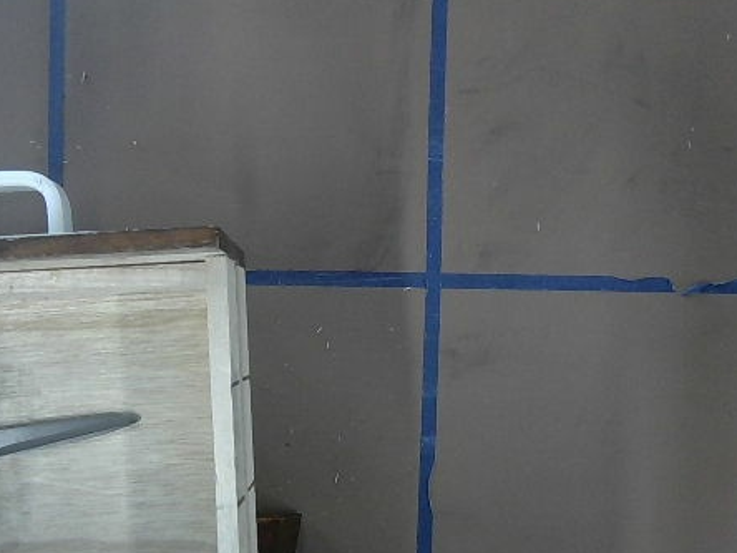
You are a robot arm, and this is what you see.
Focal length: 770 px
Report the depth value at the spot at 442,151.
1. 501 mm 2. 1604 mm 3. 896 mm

1

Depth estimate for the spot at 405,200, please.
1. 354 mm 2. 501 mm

2

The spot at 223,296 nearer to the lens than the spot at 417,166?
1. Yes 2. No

1

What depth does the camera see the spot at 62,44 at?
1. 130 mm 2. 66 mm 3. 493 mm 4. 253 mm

3

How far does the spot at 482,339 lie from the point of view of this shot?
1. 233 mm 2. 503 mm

2

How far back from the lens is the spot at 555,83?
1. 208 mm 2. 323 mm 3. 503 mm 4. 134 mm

3

